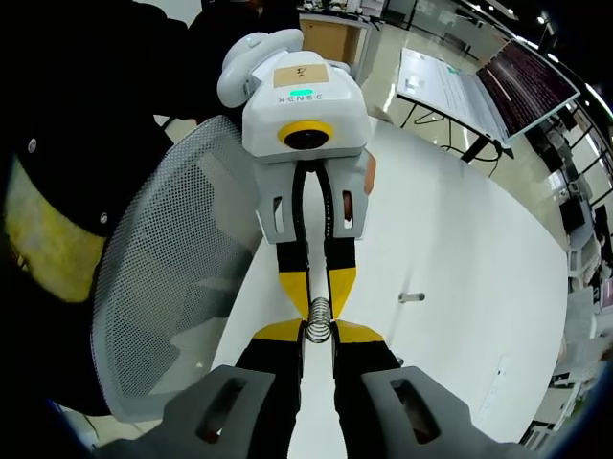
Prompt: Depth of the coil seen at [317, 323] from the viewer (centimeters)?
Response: Roughly 12.2 cm

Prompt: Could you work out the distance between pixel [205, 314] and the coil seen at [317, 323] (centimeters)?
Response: Roughly 24.6 cm

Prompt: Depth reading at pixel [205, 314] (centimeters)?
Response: Roughly 27.6 cm

